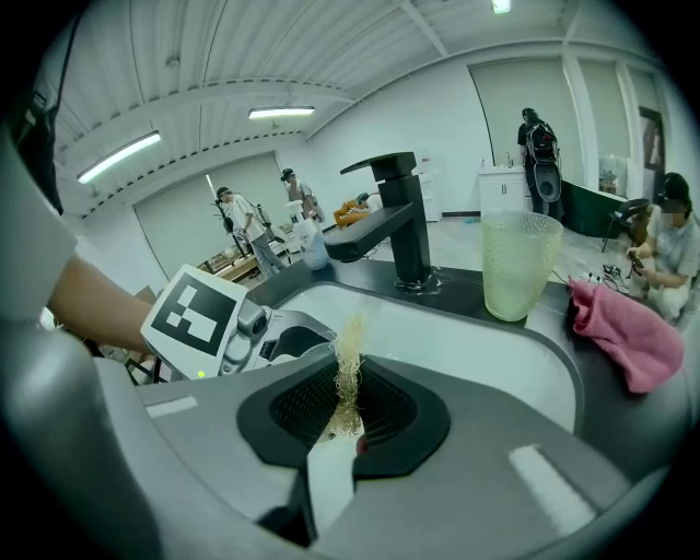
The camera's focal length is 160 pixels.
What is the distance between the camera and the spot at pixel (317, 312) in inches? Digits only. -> 12
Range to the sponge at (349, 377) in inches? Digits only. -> 4
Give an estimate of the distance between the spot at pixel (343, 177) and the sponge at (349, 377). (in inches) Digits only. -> 171
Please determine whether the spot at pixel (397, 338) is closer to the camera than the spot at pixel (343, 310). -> yes
